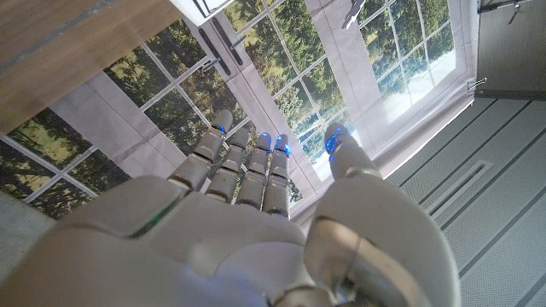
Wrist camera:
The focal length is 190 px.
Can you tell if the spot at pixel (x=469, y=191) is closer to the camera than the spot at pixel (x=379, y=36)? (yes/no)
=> no
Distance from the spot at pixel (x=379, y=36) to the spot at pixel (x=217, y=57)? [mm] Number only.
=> 579
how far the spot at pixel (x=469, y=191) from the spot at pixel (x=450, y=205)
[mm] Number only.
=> 168
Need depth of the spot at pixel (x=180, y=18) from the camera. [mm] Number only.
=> 488
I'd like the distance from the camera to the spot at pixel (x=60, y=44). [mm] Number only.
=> 276
